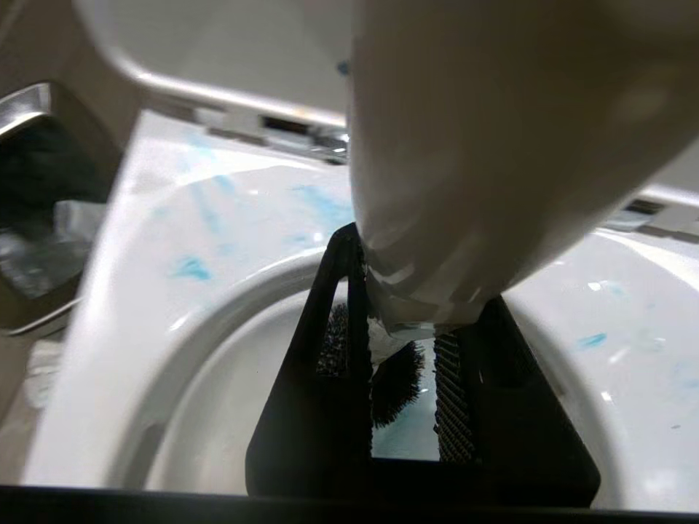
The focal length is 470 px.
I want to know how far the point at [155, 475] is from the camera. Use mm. 301 mm
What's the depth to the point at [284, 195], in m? 0.287 m
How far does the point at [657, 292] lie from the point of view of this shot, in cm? 27.0 cm
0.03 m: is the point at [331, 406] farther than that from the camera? yes
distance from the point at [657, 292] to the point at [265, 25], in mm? 256 mm
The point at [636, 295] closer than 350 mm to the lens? yes
